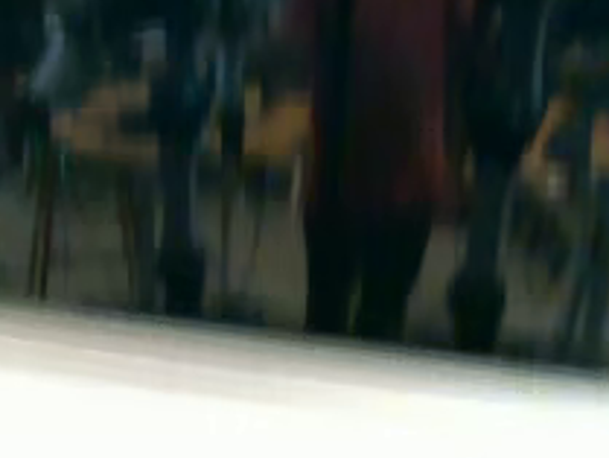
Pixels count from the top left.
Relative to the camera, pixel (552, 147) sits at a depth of 68.2 cm.
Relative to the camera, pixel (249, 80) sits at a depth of 70.7 cm.
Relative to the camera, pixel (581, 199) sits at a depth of 69.1 cm.
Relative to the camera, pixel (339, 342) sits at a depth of 76.8 cm.
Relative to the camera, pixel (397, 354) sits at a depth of 75.6 cm.
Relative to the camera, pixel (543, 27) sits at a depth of 65.8 cm.
